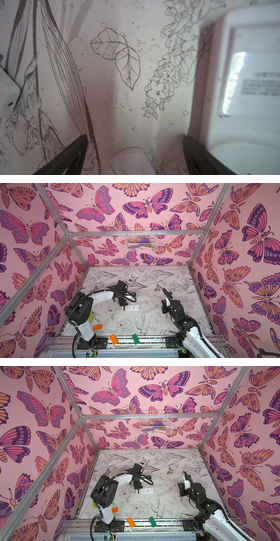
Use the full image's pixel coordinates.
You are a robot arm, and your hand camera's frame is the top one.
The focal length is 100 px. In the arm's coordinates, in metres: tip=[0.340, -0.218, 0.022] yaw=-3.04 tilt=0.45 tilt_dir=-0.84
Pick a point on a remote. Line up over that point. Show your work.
Remote: at (250, 90)
Going straight down, the gripper lands at: (136, 133)
Gap right in the image ≈ 0.083 m
Gap up in the image ≈ 0.049 m
Image right, in the arm's axes = (cos(yaw), sin(yaw)) = (cos(-3.04), sin(-3.04)) = (-0.995, -0.101)
Image up, in the arm's axes = (-sin(yaw), cos(yaw)) = (0.101, -0.995)
Move = gap right × image right + gap up × image up = 0.083 × (-0.995, -0.101) + 0.049 × (0.101, -0.995) = (-0.078, -0.057) m
Target = tip + move = (0.340, -0.218) + (-0.078, -0.057) = (0.262, -0.275) m
Distance to move = √((-0.078)² + (-0.057)²) = 0.097 m
Lined up before the move (within 0.02 m)? 0.097 ≥ 0.02, so no
